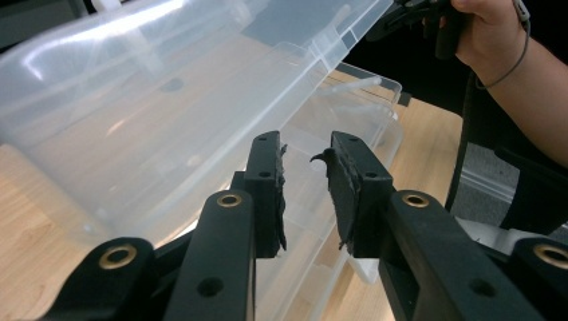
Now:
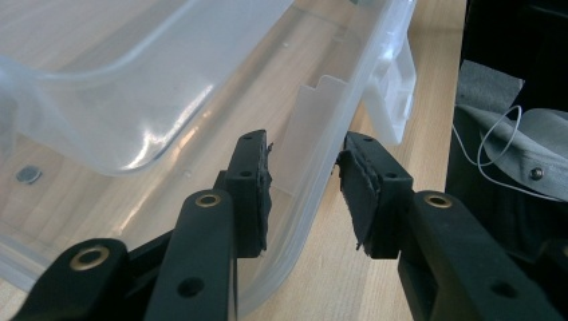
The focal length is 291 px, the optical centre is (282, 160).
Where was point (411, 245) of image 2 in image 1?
on the gripper
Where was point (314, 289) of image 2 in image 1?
out of view
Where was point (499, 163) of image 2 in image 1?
hidden
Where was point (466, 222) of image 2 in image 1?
on the gripper
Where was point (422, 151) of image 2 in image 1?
hidden
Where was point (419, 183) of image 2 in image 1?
hidden
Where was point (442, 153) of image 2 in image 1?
hidden
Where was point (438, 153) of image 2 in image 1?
hidden
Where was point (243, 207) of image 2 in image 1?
on the gripper
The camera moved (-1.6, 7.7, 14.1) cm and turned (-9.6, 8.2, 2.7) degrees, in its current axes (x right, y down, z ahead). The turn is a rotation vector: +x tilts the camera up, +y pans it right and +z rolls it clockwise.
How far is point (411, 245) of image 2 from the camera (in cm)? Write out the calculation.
In image 1: it moves with the camera, so can't triangulate
Depth ≈ 7.4 cm
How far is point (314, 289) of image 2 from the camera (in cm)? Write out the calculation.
In image 1: out of view, so can't triangulate
Depth ≈ 16.5 cm
